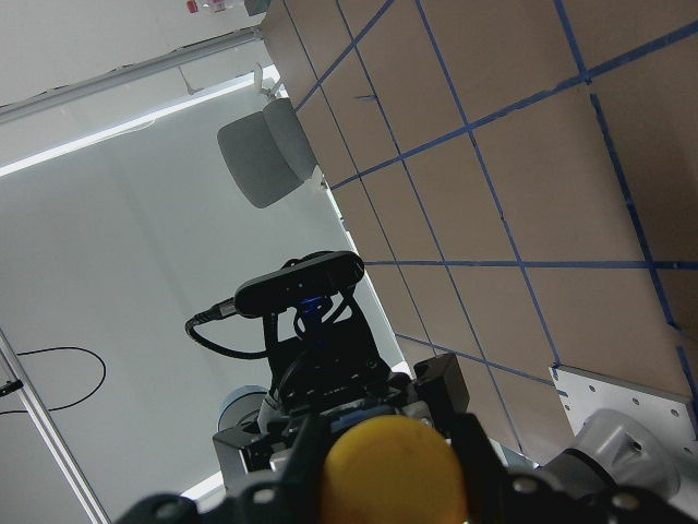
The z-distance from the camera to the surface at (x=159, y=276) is 2.46 meters.
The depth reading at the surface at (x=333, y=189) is 1.46 meters.
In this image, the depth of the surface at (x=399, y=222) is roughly 1.17 meters.
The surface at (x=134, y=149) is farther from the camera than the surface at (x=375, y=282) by 0.92 meters.
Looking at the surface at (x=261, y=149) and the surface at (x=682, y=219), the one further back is the surface at (x=261, y=149).
